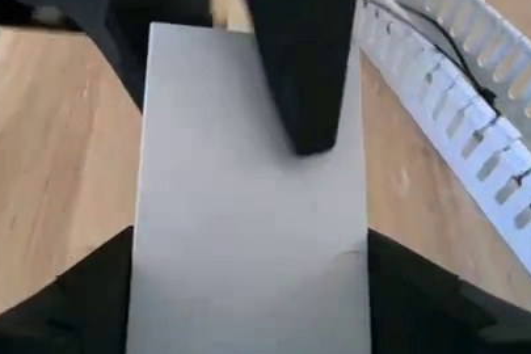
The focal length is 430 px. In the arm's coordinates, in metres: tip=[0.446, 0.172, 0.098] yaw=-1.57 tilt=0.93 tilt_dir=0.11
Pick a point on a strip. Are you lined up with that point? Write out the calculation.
Strip: pixel (244, 214)
Going straight down, the gripper lands at: (254, 248)
Error right in the image ≈ -0.001 m
Error up in the image ≈ -0.003 m
Image right, in the arm's axes = (cos(yaw), sin(yaw)) = (cos(-1.57), sin(-1.57)) = (0.001, -1.000)
Image up, in the arm's axes = (-sin(yaw), cos(yaw)) = (1.000, 0.001)
Move = error right × image right + error up × image up = -0.001 × (0.001, -1.000) + (-0.003) × (1.000, 0.001) = (-0.003, 0.001) m
Target = tip + move = (0.446, 0.172) + (-0.003, 0.001) = (0.443, 0.173) m
Length of the move = √((-0.003)² + 0.001²) = 0.003 m
Lined up (within 0.02 m)? 0.003 < 0.02, so yes
